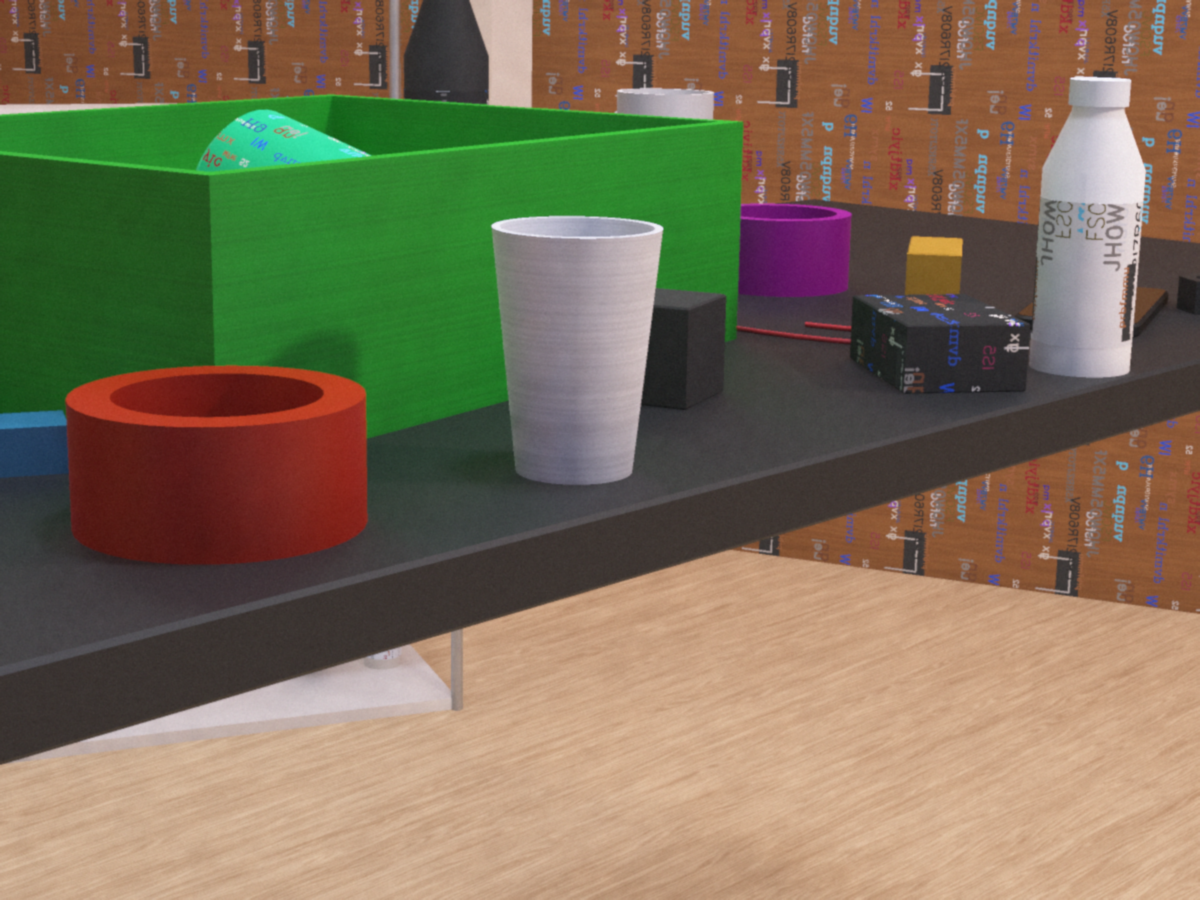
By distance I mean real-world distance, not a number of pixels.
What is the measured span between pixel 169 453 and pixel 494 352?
28.1cm

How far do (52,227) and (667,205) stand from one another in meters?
0.338

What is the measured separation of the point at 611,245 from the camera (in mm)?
762

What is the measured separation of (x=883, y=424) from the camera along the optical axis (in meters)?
0.907

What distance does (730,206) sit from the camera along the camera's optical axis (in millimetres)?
1086

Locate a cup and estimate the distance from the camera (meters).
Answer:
[575,341], 0.772 meters

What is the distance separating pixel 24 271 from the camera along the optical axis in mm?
835

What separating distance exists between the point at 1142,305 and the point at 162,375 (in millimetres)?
668

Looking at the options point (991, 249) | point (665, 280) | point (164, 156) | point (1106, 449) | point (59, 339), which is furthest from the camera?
point (1106, 449)

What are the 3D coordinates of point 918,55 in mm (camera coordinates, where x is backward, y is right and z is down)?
(-3251, 520, -644)

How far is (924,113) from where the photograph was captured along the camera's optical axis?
326.7cm

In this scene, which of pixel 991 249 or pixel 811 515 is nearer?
pixel 811 515

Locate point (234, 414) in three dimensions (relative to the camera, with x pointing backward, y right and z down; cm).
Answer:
(-75.9, -13.9, -1.4)

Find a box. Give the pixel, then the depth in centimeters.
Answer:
(939,343), 97.0 centimeters

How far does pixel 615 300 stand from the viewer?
2.529ft

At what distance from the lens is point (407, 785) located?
99.25 inches

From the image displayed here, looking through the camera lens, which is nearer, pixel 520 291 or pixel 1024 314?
pixel 520 291

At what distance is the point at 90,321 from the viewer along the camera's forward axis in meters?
0.817

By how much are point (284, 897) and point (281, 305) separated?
152.8cm
